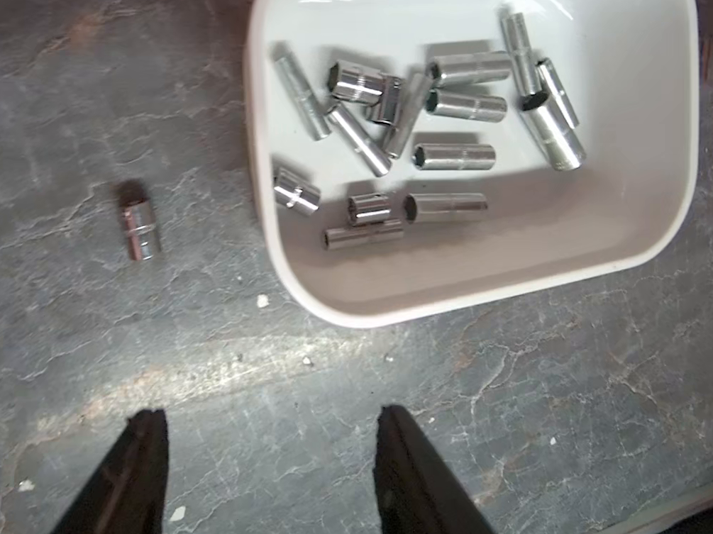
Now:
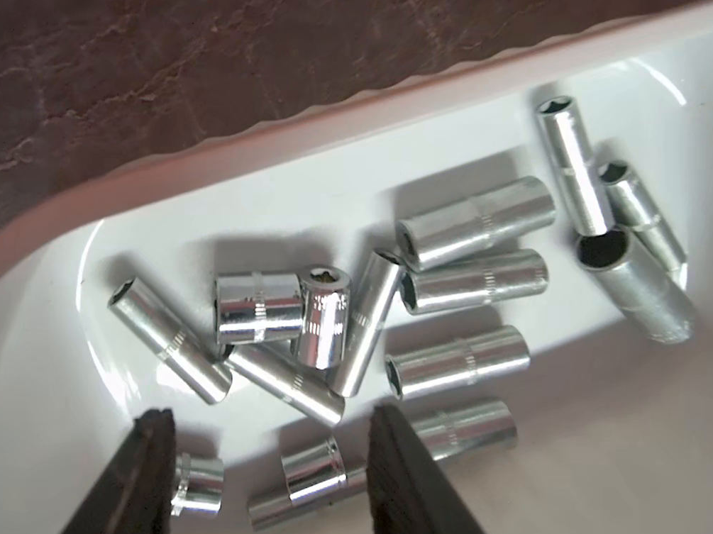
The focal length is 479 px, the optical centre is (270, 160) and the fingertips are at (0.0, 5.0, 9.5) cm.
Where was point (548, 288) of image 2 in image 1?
[505, 119]
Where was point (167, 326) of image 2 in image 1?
[302, 84]
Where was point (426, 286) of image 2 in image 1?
[443, 97]
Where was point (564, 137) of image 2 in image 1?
[515, 31]
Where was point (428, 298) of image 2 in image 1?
[444, 104]
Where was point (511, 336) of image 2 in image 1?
[486, 147]
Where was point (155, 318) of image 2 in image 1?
[297, 76]
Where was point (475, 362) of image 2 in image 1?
[467, 154]
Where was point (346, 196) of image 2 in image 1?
[402, 41]
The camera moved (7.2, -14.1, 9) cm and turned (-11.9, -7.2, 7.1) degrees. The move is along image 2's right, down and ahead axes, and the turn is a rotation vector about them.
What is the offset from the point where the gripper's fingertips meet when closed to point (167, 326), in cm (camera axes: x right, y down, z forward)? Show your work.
In image 1: (302, 84)
Lens distortion: small
With the camera's turn undone = (302, 84) rotated by (11.9, 7.2, -7.1) degrees = (350, -33)
Disparity in y = -33 − 326 = -359 px
Pixels from centre = -33 − 160 = -193 px
Depth = (focal length × move down − pixels from centre × move ahead) ÷ disparity = (479 × (-14.1) − (-193) × 9) ÷ (-359) = (-6753.9 − (-1737)) ÷ (-359) = -5016.9 ÷ (-359) = 14.0 cm
Right of the camera ≈ -3.0 cm
Down from the camera ≈ 4.5 cm
Offset = (right, down, depth) − fingertips = (-3.0, 4.5, 14.0) − (0.0, 5.0, 9.5) = (-3.0, -0.5, 4.5) cm
Would the fingertips close on that exact spot? no
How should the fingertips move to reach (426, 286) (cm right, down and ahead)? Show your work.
In image 1: (443, 97)
Lens distortion: small
With the camera's turn undone = (443, 97) rotated by (11.9, 7.2, -7.1) degrees = (510, -43)
Disparity in y = -43 − 286 = -329 px
Pixels from centre = -43 − 160 = -203 px
Depth = (focal length × move down − pixels from centre × move ahead) ÷ disparity = (479 × (-14.1) − (-203) × 9) ÷ (-329) = (-6753.9 − (-1827)) ÷ (-329) = -4926.9 ÷ (-329) = 15.0 cm
Right of the camera ≈ 4.9 cm
Down from the camera ≈ 3.7 cm
Offset = (right, down, depth) − fingertips = (4.9, 3.7, 15.0) − (0.0, 5.0, 9.5) = (4.9, -1.3, 5.5) cm
Would the fingertips close on that exact spot? no
